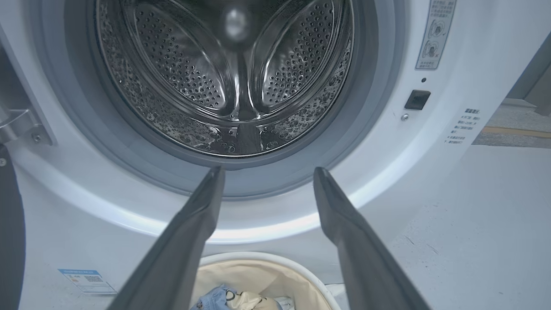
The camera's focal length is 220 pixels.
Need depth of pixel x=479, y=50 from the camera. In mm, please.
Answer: 210
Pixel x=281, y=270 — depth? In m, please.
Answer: 0.382
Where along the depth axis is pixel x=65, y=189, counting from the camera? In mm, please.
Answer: 275
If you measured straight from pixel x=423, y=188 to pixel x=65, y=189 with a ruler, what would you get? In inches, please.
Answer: 19.6
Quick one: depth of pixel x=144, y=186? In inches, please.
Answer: 11.8
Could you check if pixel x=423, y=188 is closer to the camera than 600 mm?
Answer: Yes
